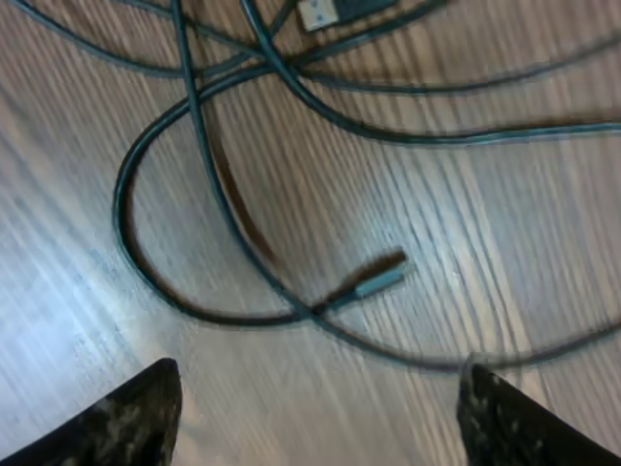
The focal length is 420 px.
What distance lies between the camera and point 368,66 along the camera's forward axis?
17.3 centimetres

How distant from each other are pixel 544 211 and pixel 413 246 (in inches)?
2.46

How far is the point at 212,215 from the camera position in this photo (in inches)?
7.25

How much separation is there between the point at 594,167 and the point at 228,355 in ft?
0.621

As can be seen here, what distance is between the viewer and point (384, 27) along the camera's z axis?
0.557ft

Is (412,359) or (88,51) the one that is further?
(412,359)

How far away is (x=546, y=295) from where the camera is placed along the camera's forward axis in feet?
0.649

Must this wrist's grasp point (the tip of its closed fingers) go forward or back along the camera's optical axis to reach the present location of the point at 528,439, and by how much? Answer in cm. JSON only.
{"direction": "back", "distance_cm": 3.3}

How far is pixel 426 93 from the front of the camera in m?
0.176

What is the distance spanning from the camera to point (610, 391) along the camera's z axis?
0.211m

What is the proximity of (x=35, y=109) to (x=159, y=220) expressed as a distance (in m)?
0.066

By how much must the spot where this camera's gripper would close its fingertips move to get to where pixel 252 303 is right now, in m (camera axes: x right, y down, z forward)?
(-0.028, -0.002, 0.099)

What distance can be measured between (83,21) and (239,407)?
18.1cm

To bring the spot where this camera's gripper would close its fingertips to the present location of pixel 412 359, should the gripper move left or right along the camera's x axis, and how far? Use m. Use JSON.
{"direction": "right", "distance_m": 0.048}

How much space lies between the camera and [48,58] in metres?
0.169

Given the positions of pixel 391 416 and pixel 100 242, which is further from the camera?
pixel 391 416

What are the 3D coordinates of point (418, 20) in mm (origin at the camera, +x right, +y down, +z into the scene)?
(44, -87, 170)

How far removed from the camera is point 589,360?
207 mm

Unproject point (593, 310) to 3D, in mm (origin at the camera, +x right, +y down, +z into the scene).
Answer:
(139, 38, 200)

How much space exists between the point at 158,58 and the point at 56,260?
0.098 metres

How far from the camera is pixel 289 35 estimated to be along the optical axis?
17.0 cm

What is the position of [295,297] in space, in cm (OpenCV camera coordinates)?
(-0.7, 2.9, 19.4)

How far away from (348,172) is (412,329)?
0.081 meters

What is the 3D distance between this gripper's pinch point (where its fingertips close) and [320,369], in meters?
0.112

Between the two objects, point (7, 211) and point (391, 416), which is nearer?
point (7, 211)
